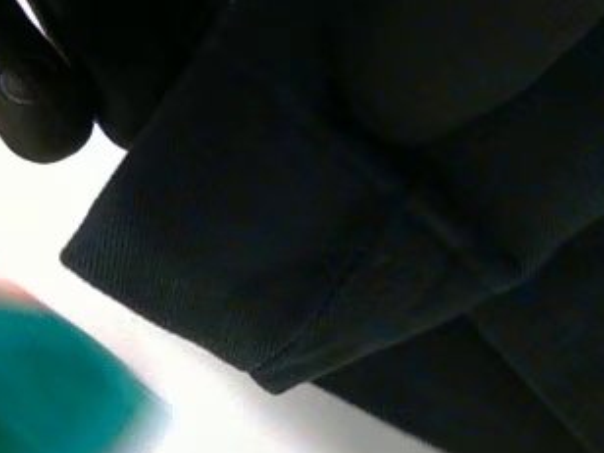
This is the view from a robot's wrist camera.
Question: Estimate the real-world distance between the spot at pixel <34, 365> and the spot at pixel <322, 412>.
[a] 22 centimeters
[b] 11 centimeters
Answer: [b] 11 centimeters

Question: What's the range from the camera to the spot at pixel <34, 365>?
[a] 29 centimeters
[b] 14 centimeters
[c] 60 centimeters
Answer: [a] 29 centimeters

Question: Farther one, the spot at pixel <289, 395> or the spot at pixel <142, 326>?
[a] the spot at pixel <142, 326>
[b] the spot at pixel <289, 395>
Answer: [a] the spot at pixel <142, 326>

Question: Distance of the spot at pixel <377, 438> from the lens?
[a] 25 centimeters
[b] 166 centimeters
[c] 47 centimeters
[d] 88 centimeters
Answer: [a] 25 centimeters

